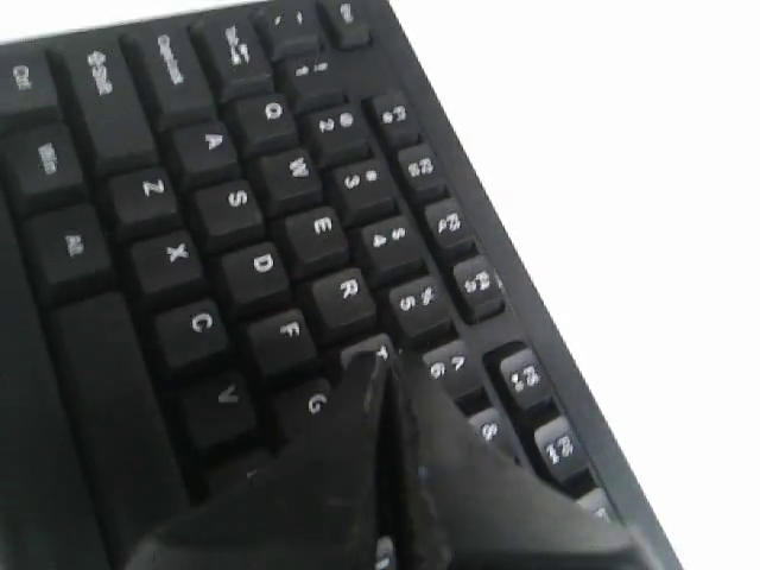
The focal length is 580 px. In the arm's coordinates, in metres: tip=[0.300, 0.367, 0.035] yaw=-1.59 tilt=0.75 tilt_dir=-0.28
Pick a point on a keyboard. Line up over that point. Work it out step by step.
Keyboard: pixel (244, 201)
Where the gripper would land: (356, 434)
Offset right in the image ≈ -0.033 m
Offset up in the image ≈ 0.059 m
Image right, in the arm's axes = (cos(yaw), sin(yaw)) = (cos(-1.59), sin(-1.59)) = (-0.019, -1.000)
Image up, in the arm's axes = (-sin(yaw), cos(yaw)) = (1.000, -0.019)
Move = offset right × image right + offset up × image up = -0.033 × (-0.019, -1.000) + 0.059 × (1.000, -0.019) = (0.060, 0.032) m
Goal = tip + move = (0.300, 0.367) + (0.060, 0.032) = (0.360, 0.399) m
Distance to move = √(0.060² + 0.032²) = 0.068 m
Lined up to begin with (within 0.02 m)? 0.068 ≥ 0.02, so no
